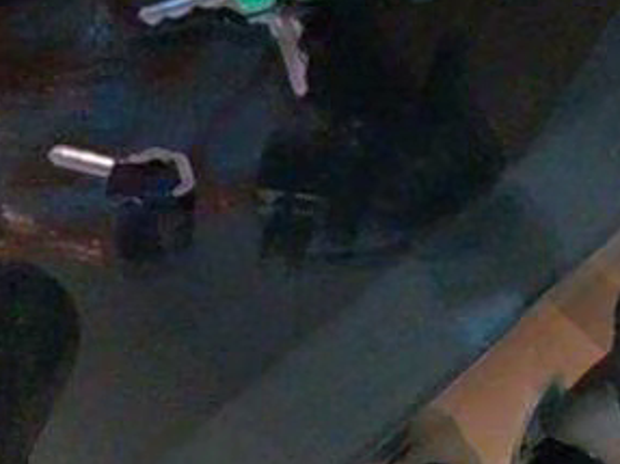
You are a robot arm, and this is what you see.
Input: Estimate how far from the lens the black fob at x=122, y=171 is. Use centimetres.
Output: 27.9 centimetres
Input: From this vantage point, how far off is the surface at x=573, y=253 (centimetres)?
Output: 29.5 centimetres
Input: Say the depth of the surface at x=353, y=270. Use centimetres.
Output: 28.1 centimetres
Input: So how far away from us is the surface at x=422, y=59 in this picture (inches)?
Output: 12.5 inches
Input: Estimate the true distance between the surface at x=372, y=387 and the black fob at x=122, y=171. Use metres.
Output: 0.104 metres
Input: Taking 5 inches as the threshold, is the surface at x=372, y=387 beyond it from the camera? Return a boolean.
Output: true
